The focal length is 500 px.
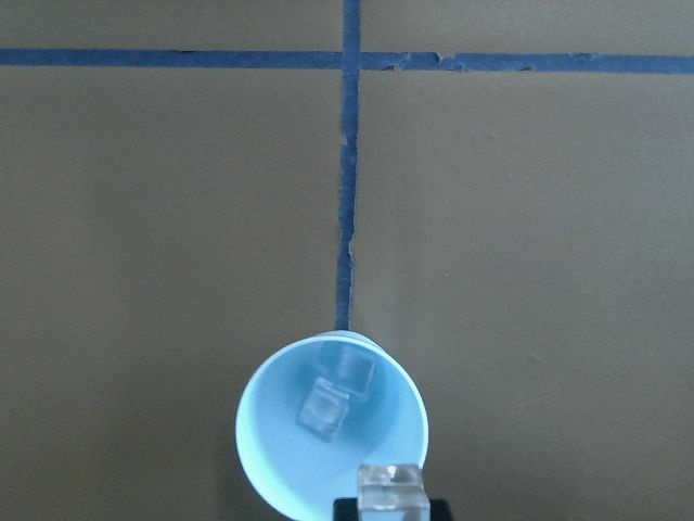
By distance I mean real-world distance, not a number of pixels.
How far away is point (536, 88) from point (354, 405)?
0.658 feet

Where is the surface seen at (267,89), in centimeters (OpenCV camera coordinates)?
(-4.5, -9.5, 28.1)

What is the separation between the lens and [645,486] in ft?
0.907

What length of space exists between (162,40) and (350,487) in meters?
0.256

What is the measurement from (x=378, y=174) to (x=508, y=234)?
0.079 meters

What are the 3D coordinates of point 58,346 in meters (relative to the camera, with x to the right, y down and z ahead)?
(-0.167, 0.050, 0.287)

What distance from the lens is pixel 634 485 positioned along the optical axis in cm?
27.7

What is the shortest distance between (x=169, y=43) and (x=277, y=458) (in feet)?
0.752

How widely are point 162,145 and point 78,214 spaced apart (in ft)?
0.203

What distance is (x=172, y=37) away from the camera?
0.925 feet

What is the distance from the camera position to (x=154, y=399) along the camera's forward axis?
0.938 ft

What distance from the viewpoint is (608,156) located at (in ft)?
0.902

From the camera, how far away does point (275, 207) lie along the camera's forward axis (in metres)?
0.282

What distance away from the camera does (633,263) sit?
0.275 m

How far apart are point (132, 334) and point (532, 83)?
0.868 ft

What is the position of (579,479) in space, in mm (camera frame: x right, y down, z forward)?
(128, 122, 278)

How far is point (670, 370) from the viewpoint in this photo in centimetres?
27.5

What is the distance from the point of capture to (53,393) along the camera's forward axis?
0.944 ft
